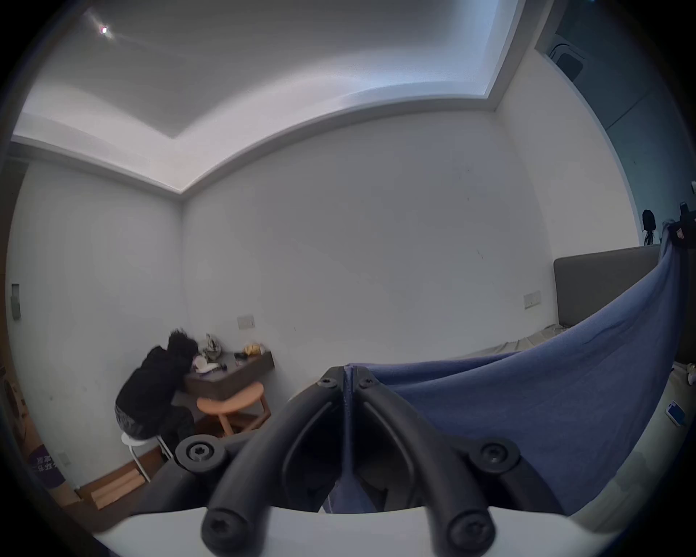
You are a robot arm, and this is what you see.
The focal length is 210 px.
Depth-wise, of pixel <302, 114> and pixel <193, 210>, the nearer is pixel <302, 114>.
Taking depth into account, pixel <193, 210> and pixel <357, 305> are 6 ft apart.
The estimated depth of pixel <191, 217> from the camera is 5 ft.
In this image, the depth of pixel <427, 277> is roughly 4 ft.
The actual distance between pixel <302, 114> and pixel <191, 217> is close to 5 ft.
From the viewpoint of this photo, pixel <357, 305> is 4 ft away.
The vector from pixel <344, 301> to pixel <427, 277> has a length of 2 ft.
